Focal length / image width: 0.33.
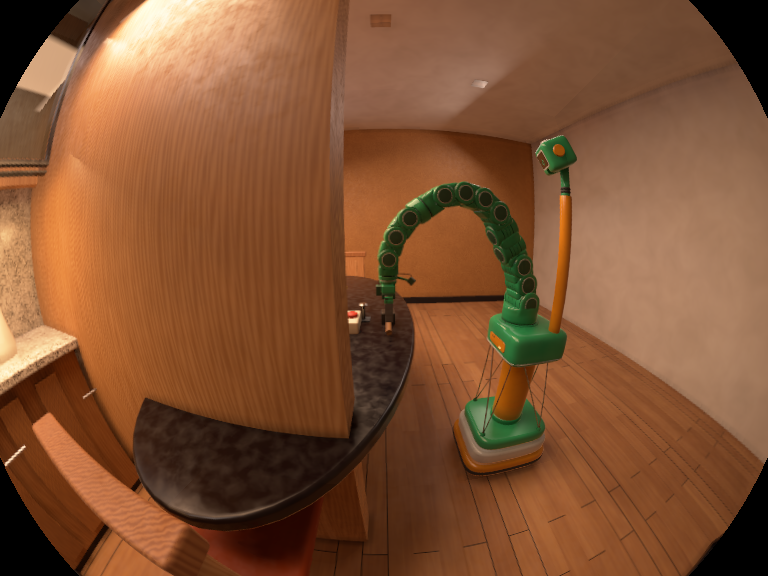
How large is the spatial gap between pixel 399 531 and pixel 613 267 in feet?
11.039

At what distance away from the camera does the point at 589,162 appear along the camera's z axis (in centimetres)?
232.0

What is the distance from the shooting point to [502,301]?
425.4 centimetres

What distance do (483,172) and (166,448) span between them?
4.767 meters

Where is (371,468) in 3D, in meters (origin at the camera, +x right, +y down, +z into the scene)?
(-0.070, 1.015, 1.170)

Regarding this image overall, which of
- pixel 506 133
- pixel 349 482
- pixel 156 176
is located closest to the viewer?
pixel 156 176

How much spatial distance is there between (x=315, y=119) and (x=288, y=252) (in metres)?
0.252

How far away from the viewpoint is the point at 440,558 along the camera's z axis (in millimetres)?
606

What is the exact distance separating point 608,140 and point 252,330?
3.858 m

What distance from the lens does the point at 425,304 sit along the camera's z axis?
13.832 feet

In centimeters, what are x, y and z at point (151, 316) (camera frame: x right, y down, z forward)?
(-61.2, 7.5, 46.3)

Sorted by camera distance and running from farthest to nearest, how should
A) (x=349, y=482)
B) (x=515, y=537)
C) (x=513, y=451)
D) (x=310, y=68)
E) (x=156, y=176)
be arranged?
1. (x=513, y=451)
2. (x=515, y=537)
3. (x=349, y=482)
4. (x=156, y=176)
5. (x=310, y=68)

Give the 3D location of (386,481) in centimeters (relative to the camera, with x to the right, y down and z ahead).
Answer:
(1.3, 103.5, 107.8)

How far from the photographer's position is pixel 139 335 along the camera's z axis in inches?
18.80

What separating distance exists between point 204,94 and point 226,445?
2.718 ft

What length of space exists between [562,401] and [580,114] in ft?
11.486

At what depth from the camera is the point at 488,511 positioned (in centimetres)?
81.5

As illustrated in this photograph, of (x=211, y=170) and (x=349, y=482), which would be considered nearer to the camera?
(x=211, y=170)

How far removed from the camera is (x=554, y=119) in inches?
97.35

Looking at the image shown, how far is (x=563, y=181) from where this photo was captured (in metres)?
0.736

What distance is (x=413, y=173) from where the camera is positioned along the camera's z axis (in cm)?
383.8

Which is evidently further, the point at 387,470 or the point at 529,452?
the point at 387,470

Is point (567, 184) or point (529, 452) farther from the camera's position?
point (529, 452)
